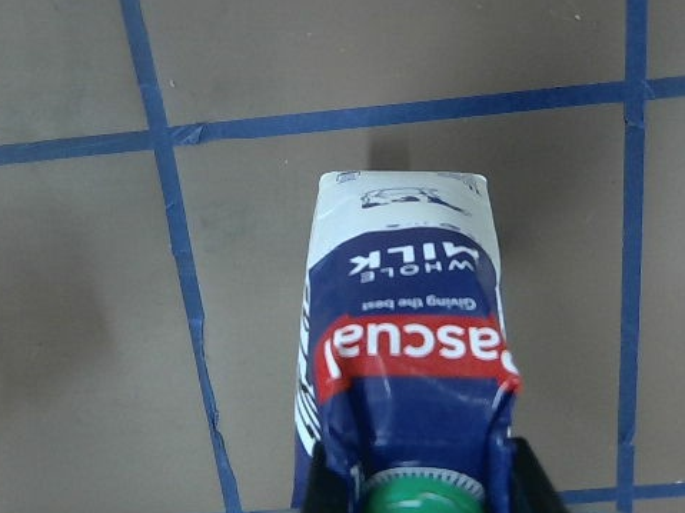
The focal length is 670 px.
Range to point (15, 262)? A rough figure will do. Say it as you would aloud.
Thirty-seven centimetres.
Where along the depth axis is point (651, 185), counting from the camera? A rough figure will do. Say it as you would aloud.
Thirty-three centimetres.
Tell me the distance from the camera to point (43, 363). A rough figure will do. Say it as you would aloud.
Thirty-nine centimetres.
i need the depth for point (136, 290)
A rough figure will do. Say it as you would aloud.
Thirty-seven centimetres.
Depth estimate for point (505, 232), please. A rough figure will do. Say it as you would aloud.
Thirty-four centimetres.
What's the distance between point (43, 363) and point (651, 185)? A rough figure will do. Say it as you would aloud.
Thirty-four centimetres.
Give me the depth of point (16, 376). A rough figure will do. Say it as you would aloud.
Thirty-nine centimetres.
